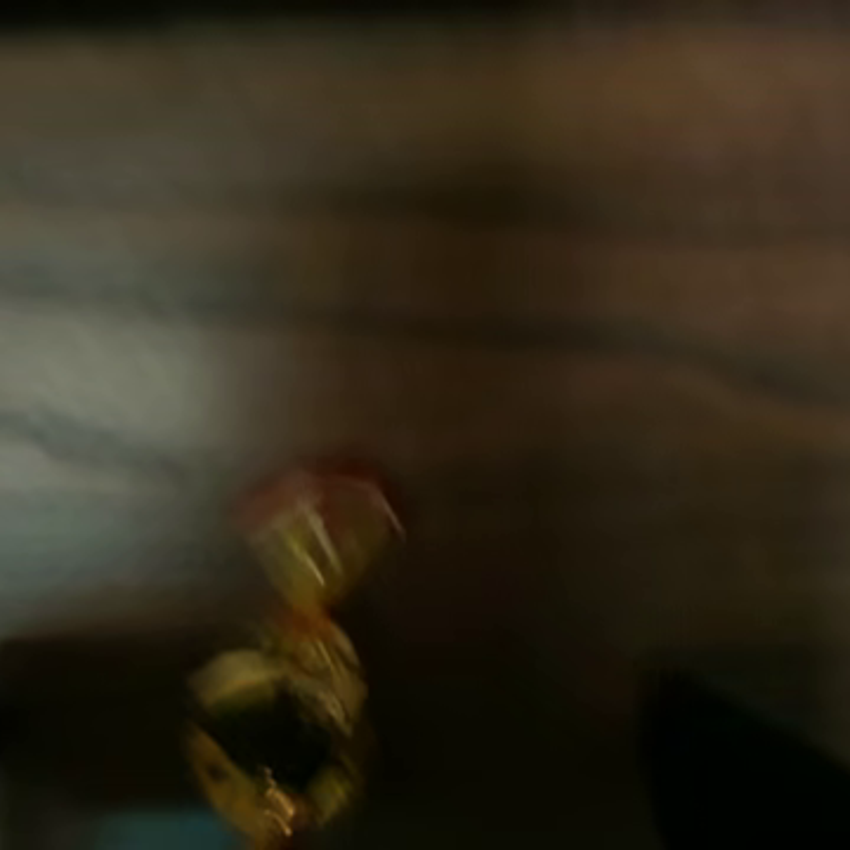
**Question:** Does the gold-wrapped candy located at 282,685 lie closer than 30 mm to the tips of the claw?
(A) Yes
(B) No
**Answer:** (A) Yes

